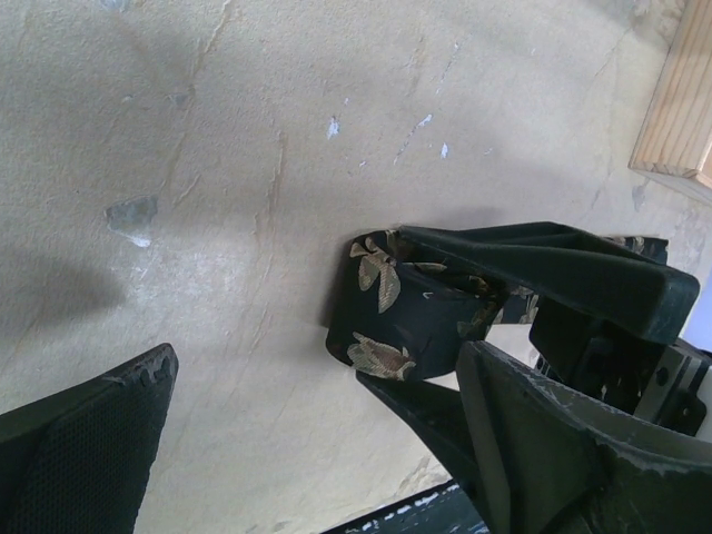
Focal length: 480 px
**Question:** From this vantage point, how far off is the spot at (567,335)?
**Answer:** 21.1 cm

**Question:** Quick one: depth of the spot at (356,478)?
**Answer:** 28.7 cm

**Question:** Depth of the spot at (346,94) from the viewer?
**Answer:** 19.4 cm

